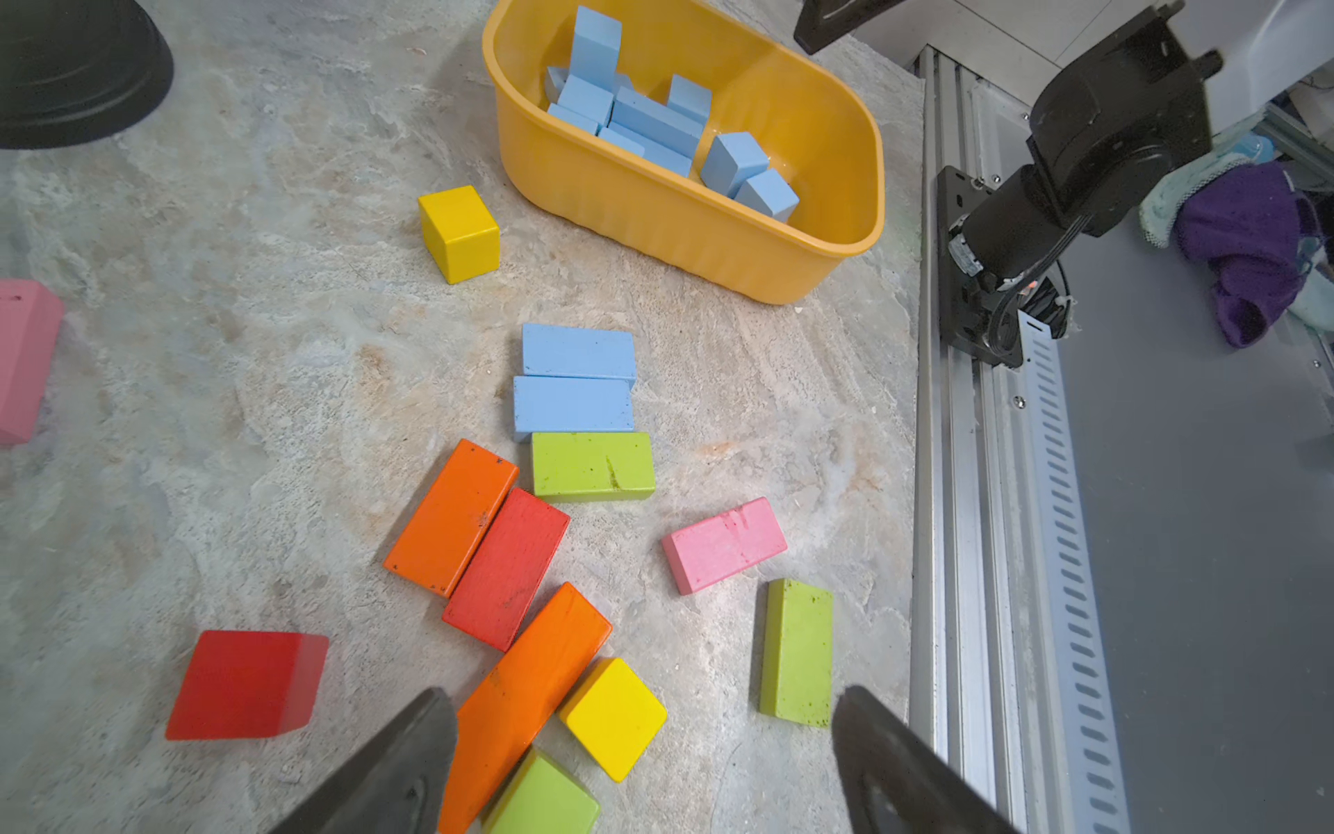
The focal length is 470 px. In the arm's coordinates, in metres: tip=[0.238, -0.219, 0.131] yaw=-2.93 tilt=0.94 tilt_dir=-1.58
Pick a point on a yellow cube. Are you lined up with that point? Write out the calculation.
Yellow cube: pixel (613, 719)
Going straight down, the gripper lands at: (581, 684)
Offset right in the picture ≈ 0.012 m
Offset up in the picture ≈ -0.012 m
Picture right, in the arm's axes = (cos(yaw), sin(yaw)) = (cos(-2.93), sin(-2.93)) = (-0.978, -0.210)
Picture up, in the arm's axes = (-sin(yaw), cos(yaw)) = (0.210, -0.978)
Move = offset right × picture right + offset up × picture up = 0.012 × (-0.978, -0.210) + (-0.012) × (0.210, -0.978) = (-0.014, 0.009) m
Goal = tip + move = (0.238, -0.219) + (-0.014, 0.009) = (0.224, -0.210) m
Length of the move = √((-0.014)² + 0.009²) = 0.017 m
Lined up (within 0.02 m)? 0.017 < 0.02, so yes
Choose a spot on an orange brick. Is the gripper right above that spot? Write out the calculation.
Orange brick: pixel (526, 686)
Going straight down, the gripper lands at: (581, 684)
Offset right in the picture ≈ -0.020 m
Offset up in the picture ≈ -0.001 m
Picture right, in the arm's axes = (cos(yaw), sin(yaw)) = (cos(-2.93), sin(-2.93)) = (-0.978, -0.210)
Picture up, in the arm's axes = (-sin(yaw), cos(yaw)) = (0.210, -0.978)
Move = offset right × picture right + offset up × picture up = -0.020 × (-0.978, -0.210) + (-0.001) × (0.210, -0.978) = (0.019, 0.005) m
Goal = tip + move = (0.238, -0.219) + (0.019, 0.005) = (0.257, -0.214) m
Length of the move = √(0.019² + 0.005²) = 0.01965 m
Lined up (within 0.02 m)? 0.01965 < 0.02, so yes
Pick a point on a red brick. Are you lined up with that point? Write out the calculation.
Red brick: pixel (509, 570)
Going straight down, the gripper lands at: (581, 684)
Offset right in the picture ≈ -0.030 m
Offset up in the picture ≈ 0.039 m
Picture right, in the arm's axes = (cos(yaw), sin(yaw)) = (cos(-2.93), sin(-2.93)) = (-0.978, -0.210)
Picture up, in the arm's axes = (-sin(yaw), cos(yaw)) = (0.210, -0.978)
Move = offset right × picture right + offset up × picture up = -0.030 × (-0.978, -0.210) + 0.039 × (0.210, -0.978) = (0.038, -0.032) m
Goal = tip + move = (0.238, -0.219) + (0.038, -0.032) = (0.276, -0.251) m
Length of the move = √(0.038² + (-0.032)²) = 0.050 m
Lined up (within 0.02 m)? 0.050 ≥ 0.02, so no
